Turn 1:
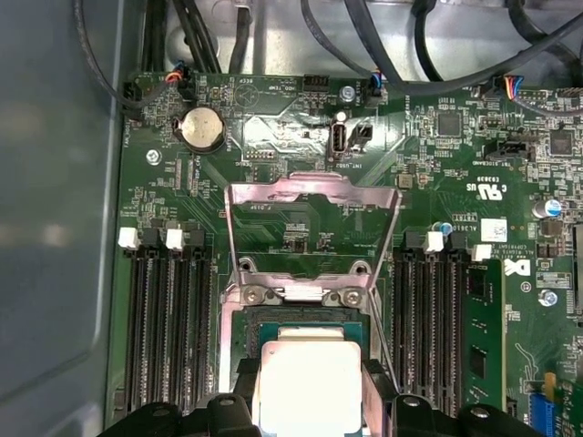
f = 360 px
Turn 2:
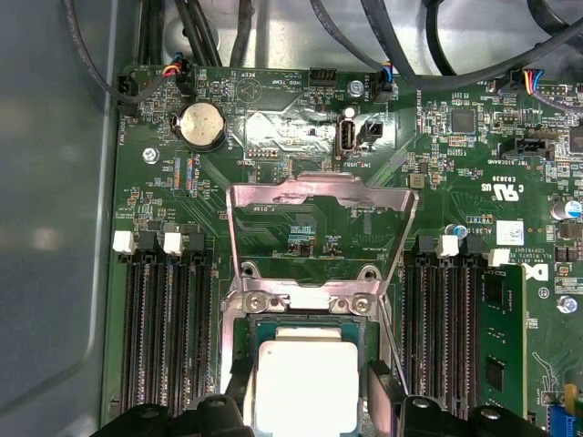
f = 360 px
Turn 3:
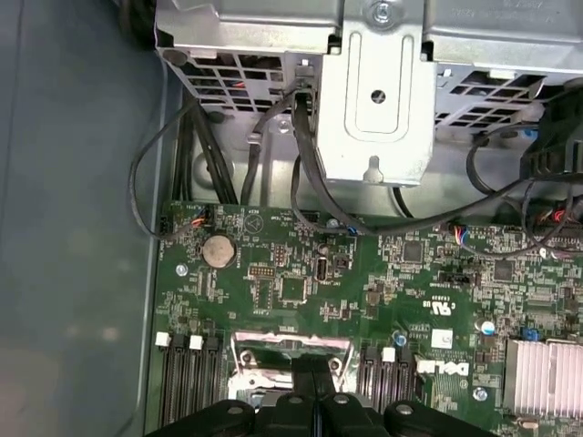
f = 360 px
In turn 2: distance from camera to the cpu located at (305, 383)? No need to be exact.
149 mm

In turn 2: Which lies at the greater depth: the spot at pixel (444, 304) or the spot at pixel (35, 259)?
the spot at pixel (444, 304)

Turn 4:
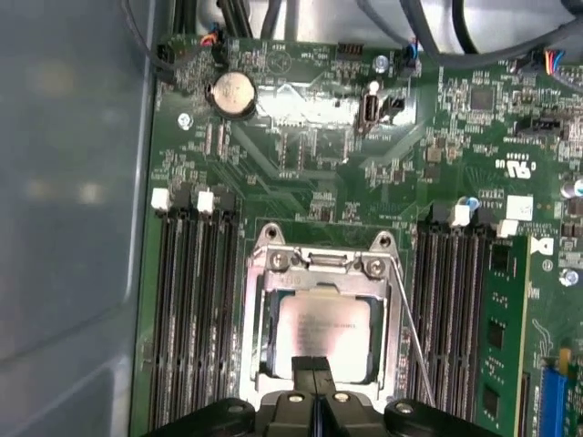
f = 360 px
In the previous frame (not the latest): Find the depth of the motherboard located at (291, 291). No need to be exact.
230 mm

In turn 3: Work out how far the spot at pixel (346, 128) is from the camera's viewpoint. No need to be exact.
150 mm

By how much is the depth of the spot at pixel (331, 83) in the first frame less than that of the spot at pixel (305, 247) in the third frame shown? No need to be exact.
50 mm

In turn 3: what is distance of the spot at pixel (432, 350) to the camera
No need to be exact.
227 mm

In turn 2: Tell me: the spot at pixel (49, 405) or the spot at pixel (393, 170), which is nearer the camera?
the spot at pixel (49, 405)

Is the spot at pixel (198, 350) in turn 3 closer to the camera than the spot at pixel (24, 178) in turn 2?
nope

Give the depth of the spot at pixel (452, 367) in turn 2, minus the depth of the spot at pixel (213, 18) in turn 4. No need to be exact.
-33 mm

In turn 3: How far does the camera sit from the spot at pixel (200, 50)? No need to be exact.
157 mm

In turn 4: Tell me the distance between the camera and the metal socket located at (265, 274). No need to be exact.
171 mm

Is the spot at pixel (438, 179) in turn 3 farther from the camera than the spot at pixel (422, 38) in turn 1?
yep

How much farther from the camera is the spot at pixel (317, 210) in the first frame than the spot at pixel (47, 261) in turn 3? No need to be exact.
45 mm

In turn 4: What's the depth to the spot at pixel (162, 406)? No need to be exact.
175 mm

